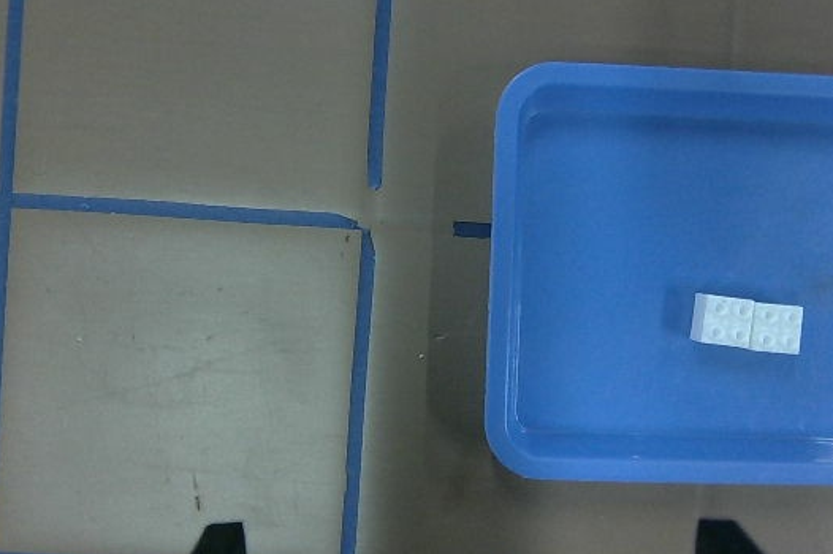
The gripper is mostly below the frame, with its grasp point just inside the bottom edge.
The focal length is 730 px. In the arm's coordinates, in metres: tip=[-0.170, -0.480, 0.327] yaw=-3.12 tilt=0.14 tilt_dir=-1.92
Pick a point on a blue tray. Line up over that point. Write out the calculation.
Blue tray: at (654, 187)
Where the gripper would land: (414, 361)
Offset right in the picture ~ 0.167 m
Offset up in the picture ~ 0.116 m
Picture right, in the arm's axes = (cos(yaw), sin(yaw)) = (cos(-3.12), sin(-3.12)) = (-1.000, -0.022)
Picture up, in the arm's axes = (-sin(yaw), cos(yaw)) = (0.022, -1.000)
Move = offset right * picture right + offset up * picture up = 0.167 * (-1.000, -0.022) + 0.116 * (0.022, -1.000) = (-0.164, -0.120) m
New position = tip + move = (-0.170, -0.480) + (-0.164, -0.120) = (-0.334, -0.600) m
Distance to move = sqrt((-0.164)**2 + (-0.120)**2) = 0.203 m
Lined up already (within 0.02 m)? 0.203 >= 0.02, so no
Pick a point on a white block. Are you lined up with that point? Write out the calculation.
White block: at (721, 322)
Where the gripper would land: (414, 361)
Offset right in the picture ~ 0.204 m
Offset up in the picture ~ 0.025 m
Picture right, in the arm's axes = (cos(yaw), sin(yaw)) = (cos(-3.12), sin(-3.12)) = (-1.000, -0.022)
Picture up, in the arm's axes = (-sin(yaw), cos(yaw)) = (0.022, -1.000)
Move = offset right * picture right + offset up * picture up = 0.204 * (-1.000, -0.022) + 0.025 * (0.022, -1.000) = (-0.203, -0.029) m
New position = tip + move = (-0.170, -0.480) + (-0.203, -0.029) = (-0.373, -0.509) m
Distance to move = sqrt((-0.203)**2 + (-0.029)**2) = 0.205 m
Lined up (within 0.02 m)? 0.205 >= 0.02, so no
